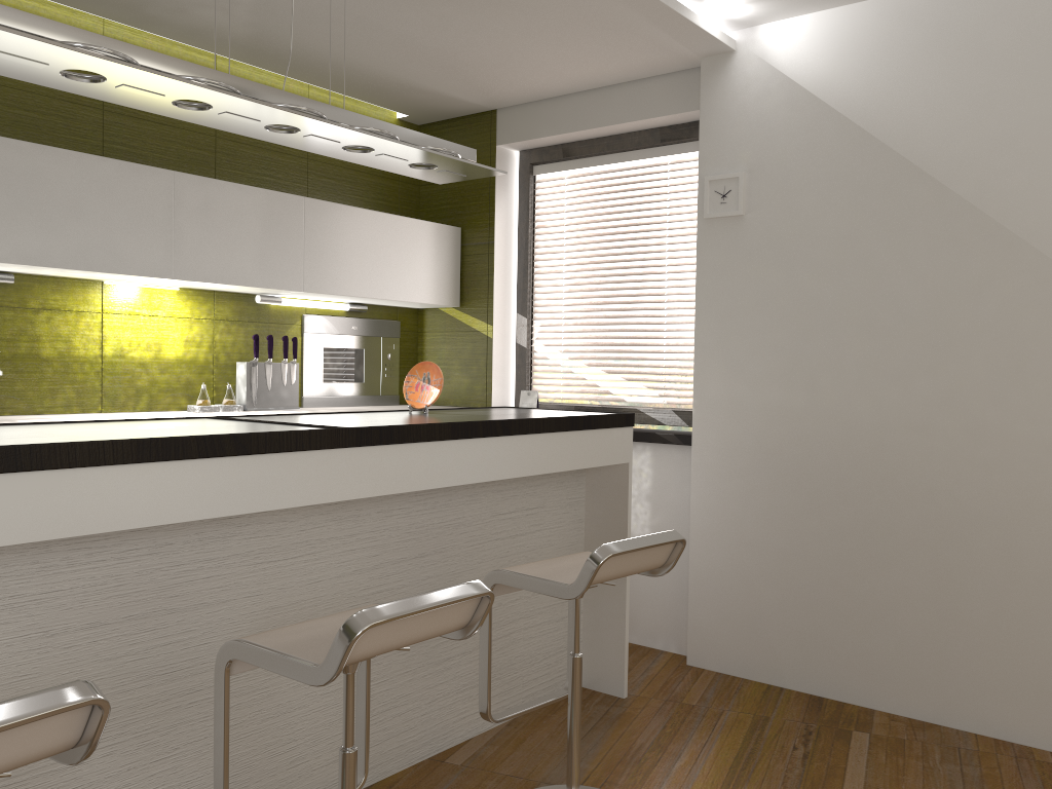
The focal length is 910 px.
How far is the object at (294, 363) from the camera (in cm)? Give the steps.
Edge pixels: (294, 336), (294, 385)
Actual size ~ 23.1 cm
Size in the image = 385 - 336 = 49 px
Distance from the camera = focal length * actual size / size in the image = 910 * 23.1 / 49 = 429.0 cm
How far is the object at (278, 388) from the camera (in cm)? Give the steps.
Edge pixels: (235, 386), (299, 386)
Actual size ~ 29.9 cm
Size in the image = 299 - 235 = 64 px
Distance from the camera = focal length * actual size / size in the image = 910 * 29.9 / 64 = 425.1 cm
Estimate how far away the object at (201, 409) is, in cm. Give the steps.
Edge pixels: (186, 408), (220, 408)
Actual size ~ 14.5 cm
Size in the image = 220 - 186 = 34 px
Distance from the camera = focal length * actual size / size in the image = 910 * 14.5 / 34 = 388.1 cm
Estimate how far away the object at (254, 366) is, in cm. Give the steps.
Edge pixels: (254, 334), (252, 407)
Actual size ~ 33.3 cm
Size in the image = sqrt((254 - 252)**2 + (407 - 334)**2) = 73 px
Distance from the camera = focal length * actual size / size in the image = 910 * 33.3 / 73 = 415.1 cm
